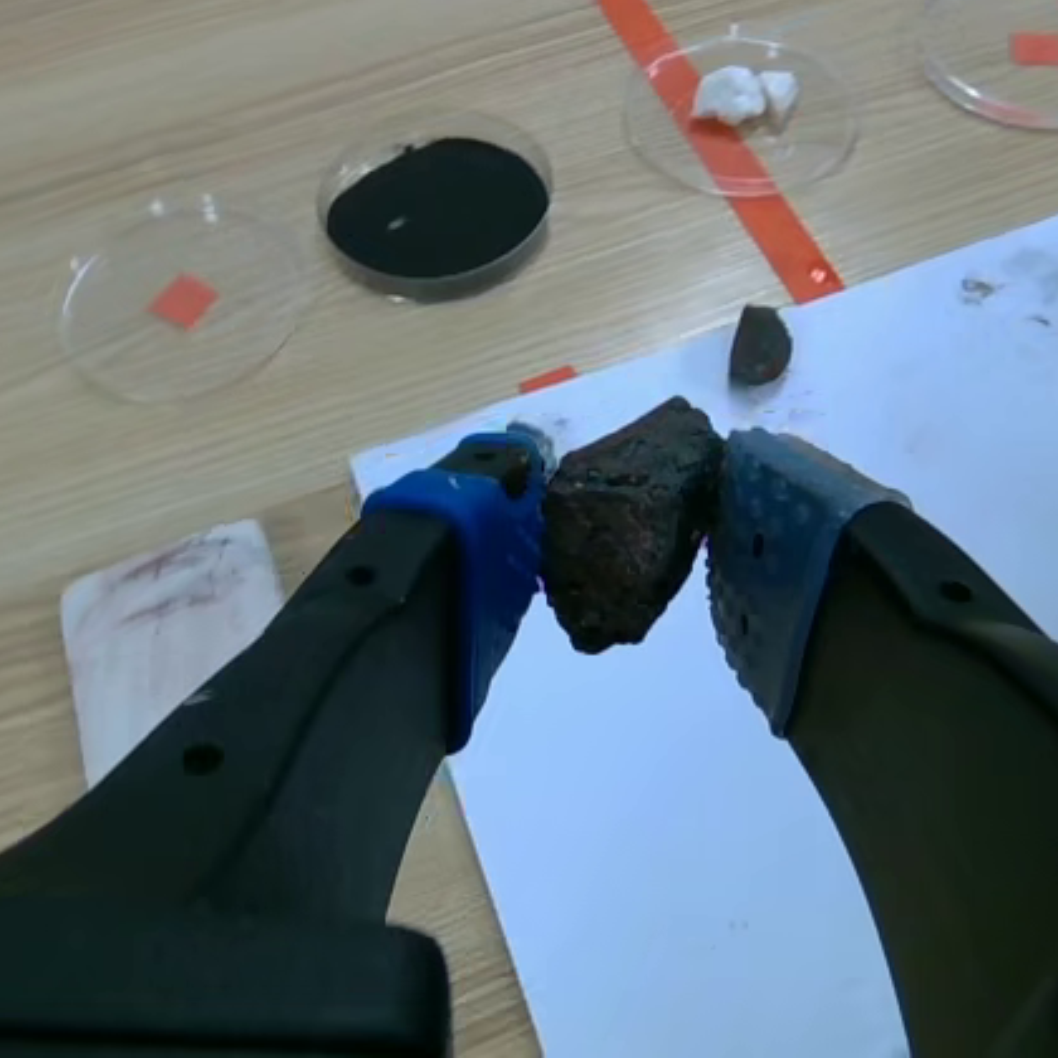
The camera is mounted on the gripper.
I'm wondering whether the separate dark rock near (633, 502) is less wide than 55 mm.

yes

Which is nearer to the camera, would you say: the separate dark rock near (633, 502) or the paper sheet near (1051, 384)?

the separate dark rock

